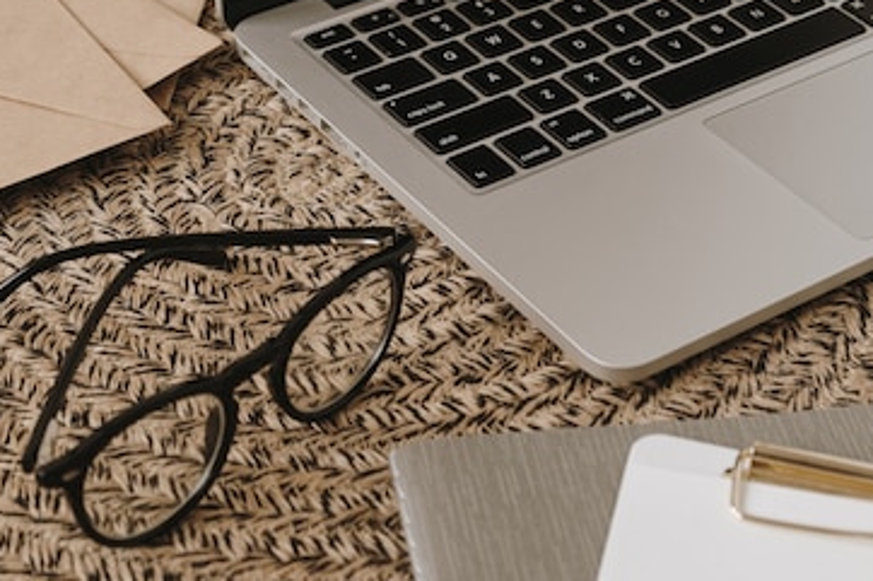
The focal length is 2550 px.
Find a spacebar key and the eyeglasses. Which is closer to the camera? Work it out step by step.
Spacebar key: at (751, 59), depth ≈ 84.5 cm
Eyeglasses: at (196, 415), depth ≈ 73.3 cm
Depths: 73.3 < 84.5
Closer to the camera: eyeglasses
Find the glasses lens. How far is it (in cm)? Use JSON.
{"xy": [341, 343], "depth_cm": 75.7}
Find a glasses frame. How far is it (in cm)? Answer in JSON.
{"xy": [220, 382], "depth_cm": 70.9}
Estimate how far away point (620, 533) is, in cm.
68.0
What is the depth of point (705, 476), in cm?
68.9
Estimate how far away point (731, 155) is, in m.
0.804
